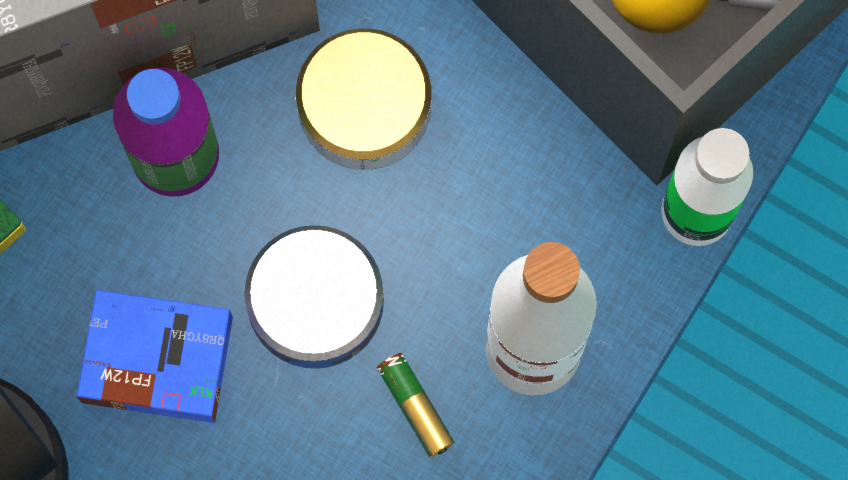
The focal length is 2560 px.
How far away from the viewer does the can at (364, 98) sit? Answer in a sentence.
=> The camera is 1.59 metres from the can at (364, 98).
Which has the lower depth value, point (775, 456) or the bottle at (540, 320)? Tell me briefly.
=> The bottle at (540, 320), by the look of it.
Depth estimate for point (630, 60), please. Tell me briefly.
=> Looks like 1.46 metres.
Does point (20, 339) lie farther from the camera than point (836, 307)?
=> no
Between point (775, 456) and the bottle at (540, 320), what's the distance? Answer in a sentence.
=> That's roughly 0.98 metres.
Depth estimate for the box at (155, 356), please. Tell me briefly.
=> Somewhere near 1.56 metres.
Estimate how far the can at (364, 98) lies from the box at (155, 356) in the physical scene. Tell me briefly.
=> Roughly 0.21 metres in a straight line.
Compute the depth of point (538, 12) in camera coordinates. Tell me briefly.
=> Estimated at 1.54 metres.
